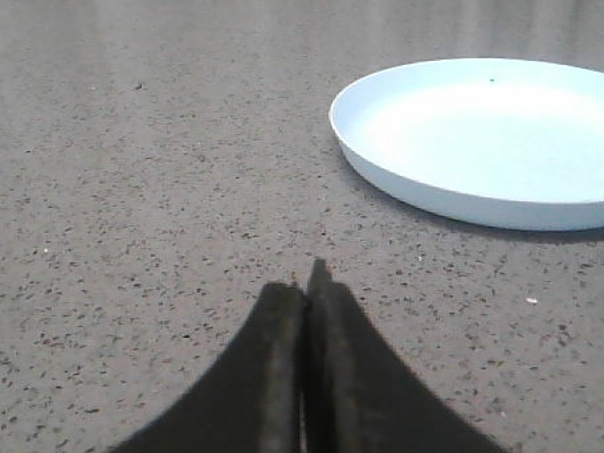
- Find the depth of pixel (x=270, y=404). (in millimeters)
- 78 millimeters
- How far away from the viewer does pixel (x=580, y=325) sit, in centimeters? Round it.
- 22 centimeters
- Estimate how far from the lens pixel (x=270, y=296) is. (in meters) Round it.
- 0.11 meters
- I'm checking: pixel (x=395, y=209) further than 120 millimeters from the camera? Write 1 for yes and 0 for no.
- 1
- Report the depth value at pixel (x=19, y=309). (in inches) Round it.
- 9 inches
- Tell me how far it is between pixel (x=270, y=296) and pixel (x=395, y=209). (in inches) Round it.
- 7 inches
